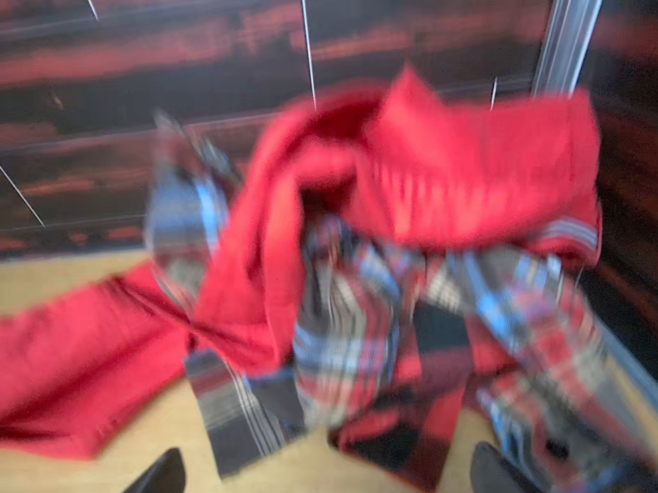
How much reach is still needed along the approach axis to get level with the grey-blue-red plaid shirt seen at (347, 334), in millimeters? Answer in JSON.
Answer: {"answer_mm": 104}
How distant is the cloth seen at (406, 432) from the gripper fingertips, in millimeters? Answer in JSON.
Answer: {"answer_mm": 154}
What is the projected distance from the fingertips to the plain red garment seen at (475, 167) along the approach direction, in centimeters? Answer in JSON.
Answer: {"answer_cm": 15.7}
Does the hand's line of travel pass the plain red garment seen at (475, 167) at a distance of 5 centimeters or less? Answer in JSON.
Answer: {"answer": false}
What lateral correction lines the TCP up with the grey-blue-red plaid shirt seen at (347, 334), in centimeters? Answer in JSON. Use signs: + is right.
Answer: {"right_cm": 2.1}
